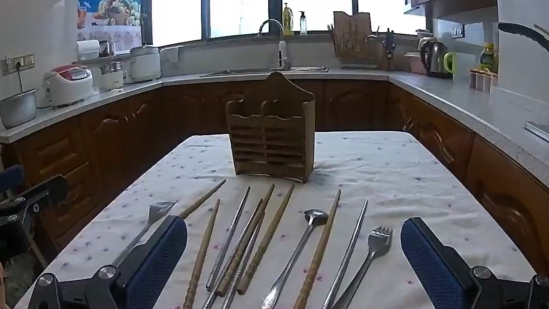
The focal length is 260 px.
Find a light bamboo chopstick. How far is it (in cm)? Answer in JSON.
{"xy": [302, 300], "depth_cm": 21.6}
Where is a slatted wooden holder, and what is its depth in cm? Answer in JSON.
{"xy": [271, 125], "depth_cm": 43.3}
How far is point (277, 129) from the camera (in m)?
0.433
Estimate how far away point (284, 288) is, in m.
0.234
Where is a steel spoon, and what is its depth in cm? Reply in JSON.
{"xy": [316, 217], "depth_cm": 33.8}
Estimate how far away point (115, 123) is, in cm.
114.4
